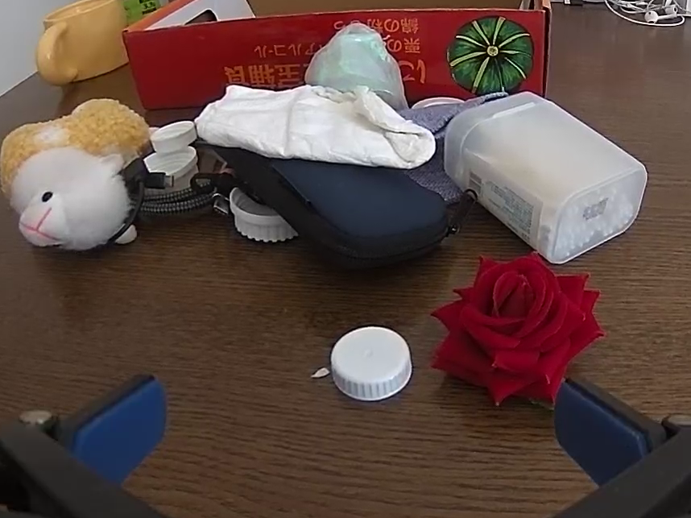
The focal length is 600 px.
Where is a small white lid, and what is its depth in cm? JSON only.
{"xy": [371, 358], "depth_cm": 21.6}
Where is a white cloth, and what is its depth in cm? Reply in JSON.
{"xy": [331, 126], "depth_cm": 28.1}
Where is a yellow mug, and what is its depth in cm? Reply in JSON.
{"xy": [80, 42], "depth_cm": 56.0}
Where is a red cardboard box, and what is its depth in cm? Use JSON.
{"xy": [465, 27], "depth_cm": 37.6}
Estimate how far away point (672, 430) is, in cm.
8.7
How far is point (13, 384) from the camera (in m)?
0.230
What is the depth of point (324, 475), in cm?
18.8
